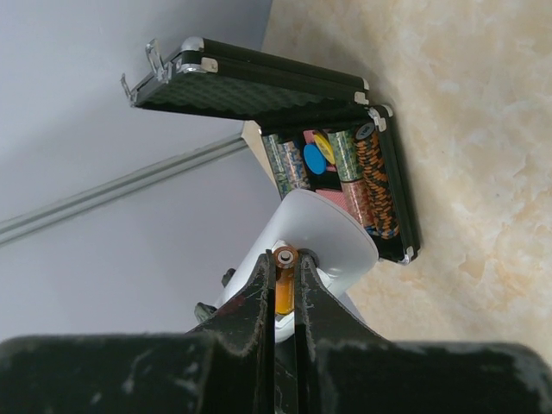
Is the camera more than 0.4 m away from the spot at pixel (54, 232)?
yes

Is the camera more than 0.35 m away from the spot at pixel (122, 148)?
yes

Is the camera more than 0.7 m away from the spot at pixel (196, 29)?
no

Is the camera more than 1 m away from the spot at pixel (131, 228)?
no

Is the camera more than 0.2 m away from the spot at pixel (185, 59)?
yes

